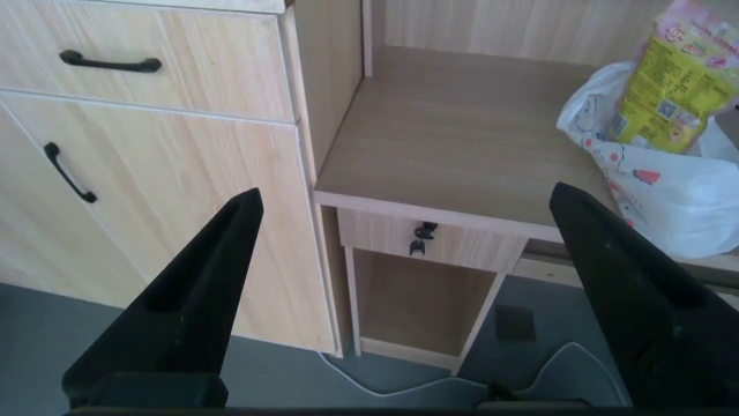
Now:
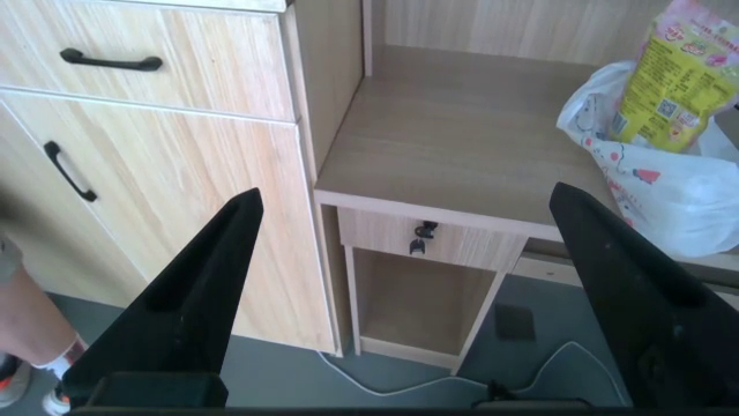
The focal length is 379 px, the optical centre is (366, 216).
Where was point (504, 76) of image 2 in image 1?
[503, 77]
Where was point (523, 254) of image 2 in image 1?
[524, 255]
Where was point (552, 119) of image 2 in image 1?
[552, 120]
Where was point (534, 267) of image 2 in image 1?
[534, 268]
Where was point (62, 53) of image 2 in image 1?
[62, 55]
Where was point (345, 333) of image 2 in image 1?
[346, 334]
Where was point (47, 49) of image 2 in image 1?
[47, 50]
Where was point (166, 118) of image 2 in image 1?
[166, 119]
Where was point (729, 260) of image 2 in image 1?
[730, 261]
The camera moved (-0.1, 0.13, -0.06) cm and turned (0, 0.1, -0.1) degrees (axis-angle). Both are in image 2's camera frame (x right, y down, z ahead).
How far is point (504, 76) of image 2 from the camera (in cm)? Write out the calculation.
In image 1: (503, 77)
Lens distortion: small
With the camera's turn undone = (503, 77) rotated by (0, -0.1, 0.1) degrees = (502, 77)
Disparity in x = 502 − 504 = -2 px, too small to triangulate
Estimated depth ≈ 71.7 cm
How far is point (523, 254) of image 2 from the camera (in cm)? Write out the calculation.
In image 1: (524, 255)
Lens distortion: small
With the camera's turn undone = (524, 255) rotated by (0, -0.1, 0.1) degrees = (523, 255)
Disparity in y = 255 − 254 = 1 px, too small to triangulate
Estimated depth ≈ 57.2 cm
